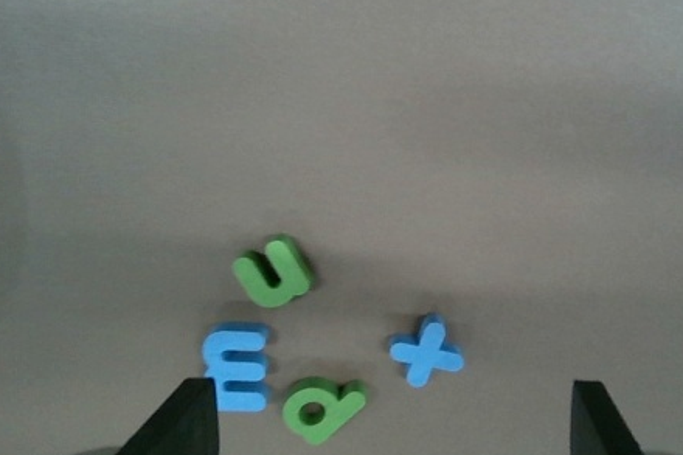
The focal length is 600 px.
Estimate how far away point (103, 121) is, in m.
0.216
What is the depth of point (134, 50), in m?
0.211
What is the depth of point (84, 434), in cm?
24.9
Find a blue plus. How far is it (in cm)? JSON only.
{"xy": [429, 353], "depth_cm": 23.8}
